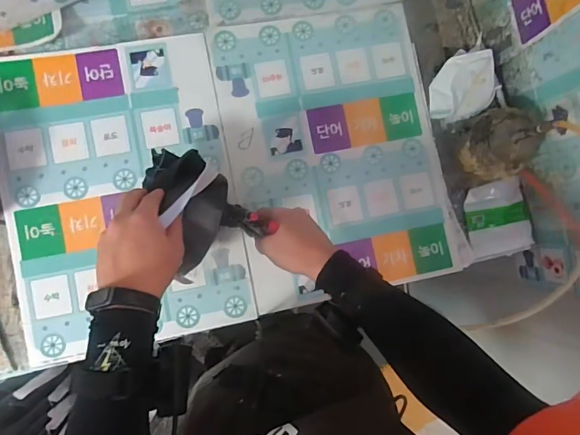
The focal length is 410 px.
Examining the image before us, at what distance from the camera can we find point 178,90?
0.76 m

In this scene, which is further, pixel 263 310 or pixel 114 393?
pixel 263 310

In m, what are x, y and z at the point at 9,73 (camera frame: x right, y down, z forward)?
(-0.488, -0.250, 0.718)

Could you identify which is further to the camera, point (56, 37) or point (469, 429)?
point (56, 37)

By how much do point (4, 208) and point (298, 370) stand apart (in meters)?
0.58

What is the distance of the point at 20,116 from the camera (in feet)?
2.35

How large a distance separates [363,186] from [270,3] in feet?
1.29

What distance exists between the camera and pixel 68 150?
725 mm

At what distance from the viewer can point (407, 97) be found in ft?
2.60

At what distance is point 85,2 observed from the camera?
75.4cm

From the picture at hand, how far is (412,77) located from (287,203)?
346 millimetres

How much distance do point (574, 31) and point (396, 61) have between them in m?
0.28

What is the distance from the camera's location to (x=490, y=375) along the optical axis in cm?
44.0

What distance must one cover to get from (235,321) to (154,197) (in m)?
0.33

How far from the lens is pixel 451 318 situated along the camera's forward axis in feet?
3.80

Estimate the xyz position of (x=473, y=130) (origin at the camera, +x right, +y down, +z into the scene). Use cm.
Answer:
(32.2, -15.2, 71.6)

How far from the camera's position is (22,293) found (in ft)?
2.32

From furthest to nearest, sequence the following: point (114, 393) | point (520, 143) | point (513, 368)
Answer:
point (513, 368), point (520, 143), point (114, 393)

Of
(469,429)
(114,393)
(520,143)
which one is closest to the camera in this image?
(114,393)

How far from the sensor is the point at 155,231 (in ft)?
1.45

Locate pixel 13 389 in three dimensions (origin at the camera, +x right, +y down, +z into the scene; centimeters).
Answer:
(-64.3, 40.1, 96.0)

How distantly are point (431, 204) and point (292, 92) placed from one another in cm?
34.2

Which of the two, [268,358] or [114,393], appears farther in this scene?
[268,358]
